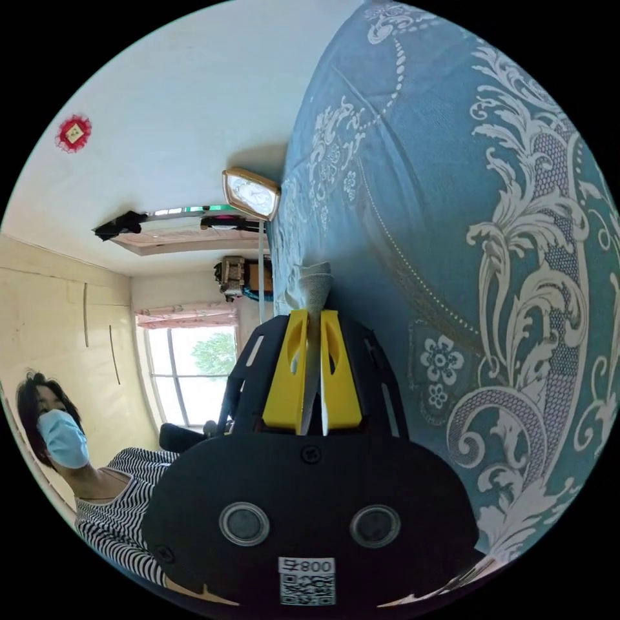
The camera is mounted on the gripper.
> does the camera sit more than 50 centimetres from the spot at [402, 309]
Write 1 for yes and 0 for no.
0
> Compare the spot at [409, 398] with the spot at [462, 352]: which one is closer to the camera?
The closer one is the spot at [462, 352].
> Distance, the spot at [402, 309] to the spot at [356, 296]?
I'd say 14 centimetres.
